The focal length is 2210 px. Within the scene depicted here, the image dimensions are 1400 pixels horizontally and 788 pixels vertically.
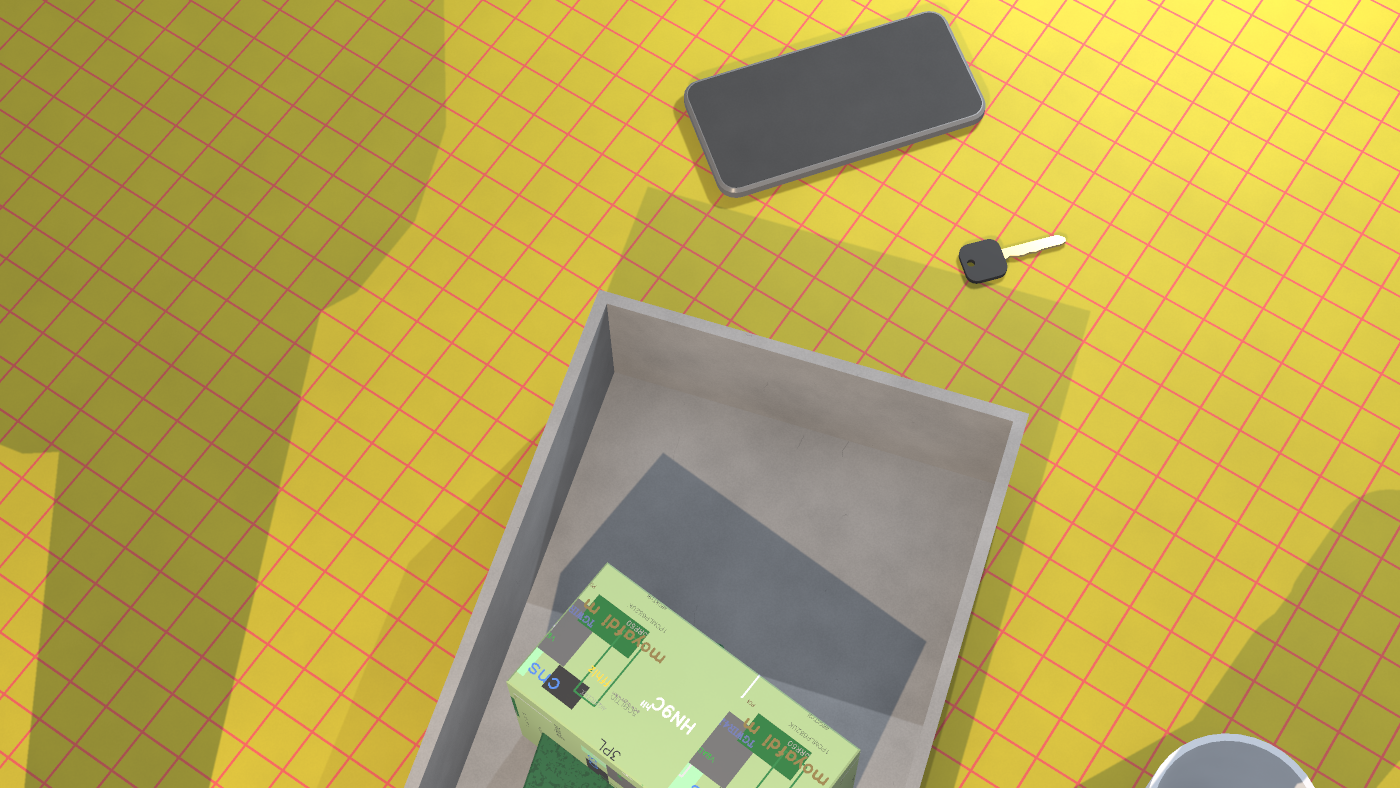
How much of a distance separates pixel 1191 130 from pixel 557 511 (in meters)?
0.38

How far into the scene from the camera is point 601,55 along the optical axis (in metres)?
1.14

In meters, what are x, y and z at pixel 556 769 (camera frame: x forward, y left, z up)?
(0.938, 0.061, -0.160)

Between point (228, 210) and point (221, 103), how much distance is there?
63mm

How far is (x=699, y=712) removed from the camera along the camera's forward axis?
2.968 feet

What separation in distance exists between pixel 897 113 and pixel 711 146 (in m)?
0.10

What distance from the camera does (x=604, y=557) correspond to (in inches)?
40.12

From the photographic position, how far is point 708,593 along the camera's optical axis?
1011mm

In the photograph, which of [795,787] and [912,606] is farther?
[912,606]

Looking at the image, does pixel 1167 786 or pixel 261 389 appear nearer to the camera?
pixel 1167 786

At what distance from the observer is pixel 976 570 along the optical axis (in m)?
0.94

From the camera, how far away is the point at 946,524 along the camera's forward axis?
102.4 centimetres

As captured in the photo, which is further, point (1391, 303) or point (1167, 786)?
point (1391, 303)

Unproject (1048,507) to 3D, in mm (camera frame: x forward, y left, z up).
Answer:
(1030, -163, -53)

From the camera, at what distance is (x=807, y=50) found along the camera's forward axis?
1.13 m

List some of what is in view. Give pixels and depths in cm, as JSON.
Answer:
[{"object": "key", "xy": [996, 257], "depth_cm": 108.2}]

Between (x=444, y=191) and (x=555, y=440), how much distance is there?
193mm

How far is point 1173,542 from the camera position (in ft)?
3.35
